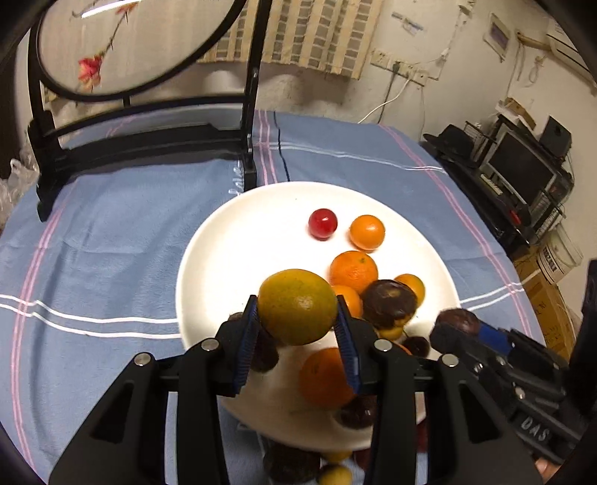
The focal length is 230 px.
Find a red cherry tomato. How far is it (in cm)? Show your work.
Pixel: (323, 224)
Edge pixels: (313, 238), (331, 210)
Apparent size = sqrt((331 - 313)^2 + (238 - 210)^2) = 33 px
Actual size: about 3.3 cm
Distance = focal length * actual size / apparent size = 230 * 3.3 / 33 = 23.0 cm
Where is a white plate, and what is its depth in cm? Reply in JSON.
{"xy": [224, 242], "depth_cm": 19.7}
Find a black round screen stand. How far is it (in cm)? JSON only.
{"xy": [142, 137], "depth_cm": 23.9}
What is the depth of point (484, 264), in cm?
27.1
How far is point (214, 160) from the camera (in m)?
0.31
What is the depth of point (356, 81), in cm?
80.7
